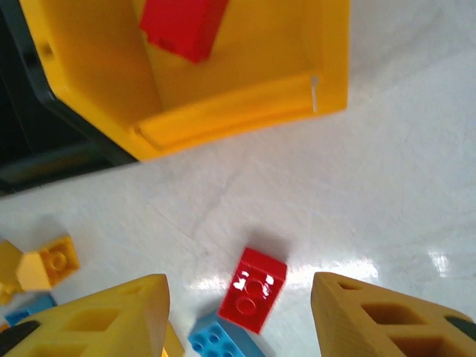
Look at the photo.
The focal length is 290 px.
Question: Is the red lego at pixel x=258, y=279 narrow enough for a parallel gripper with a 1 centimeter stroke? (yes/no)
Answer: no

Question: When the red lego at pixel x=258, y=279 is moved to the yellow-orange bin at pixel x=277, y=67, is the motion up or down in the image?
Answer: up

Question: To bring the blue lego at pixel x=213, y=338 over to the yellow-orange bin at pixel x=277, y=67, does the robot need to move it down or up in the image?
Answer: up

